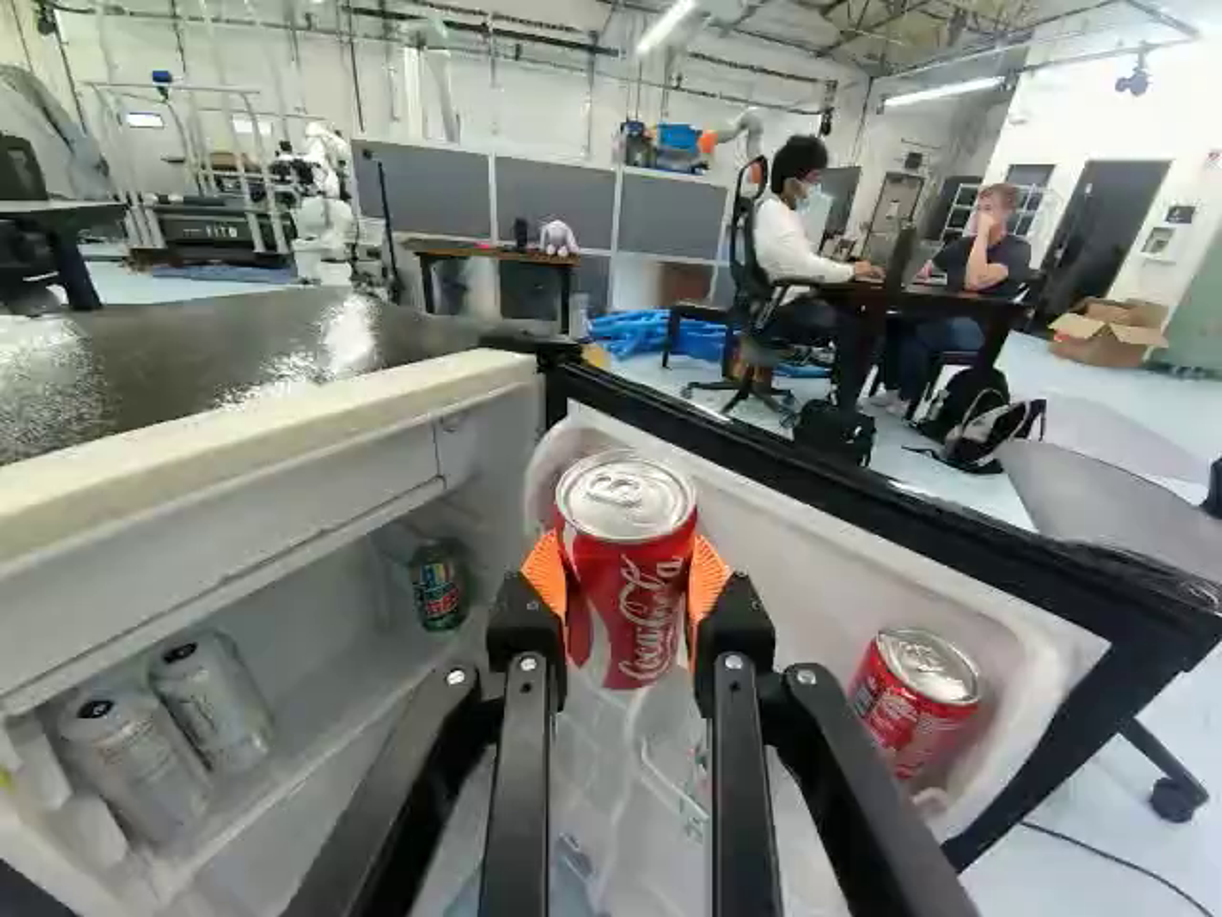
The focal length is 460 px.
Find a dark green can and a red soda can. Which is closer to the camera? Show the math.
Dark green can: at (438, 583), depth ~ 58.2 cm
Red soda can: at (627, 572), depth ~ 16.9 cm
Comparison: 16.9 < 58.2
Closer to the camera: red soda can
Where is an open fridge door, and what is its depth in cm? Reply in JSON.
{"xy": [860, 499], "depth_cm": 29.1}
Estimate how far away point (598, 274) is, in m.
3.60
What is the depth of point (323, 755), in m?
0.48
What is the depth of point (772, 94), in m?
6.83
